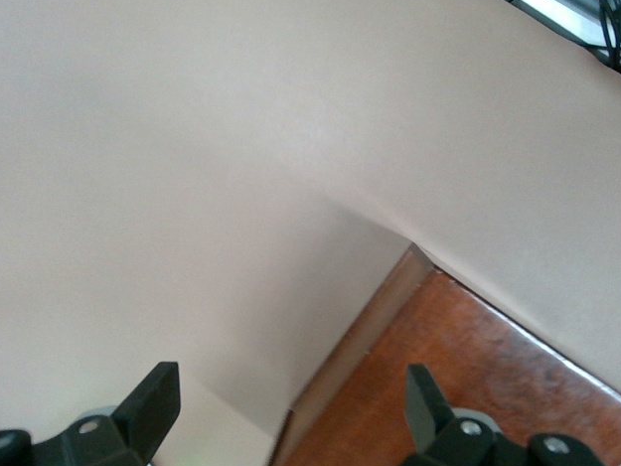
**Please compare the surface at <407, 126> and the box located at <461, 384> and say which is nearer to the camera.**
The box located at <461, 384>

**Order the surface at <234, 312> and the surface at <159, 416> by distance to the camera: which is closest?**
The surface at <159, 416>

**Range to the surface at <590, 432>?**
Roughly 0.363 m

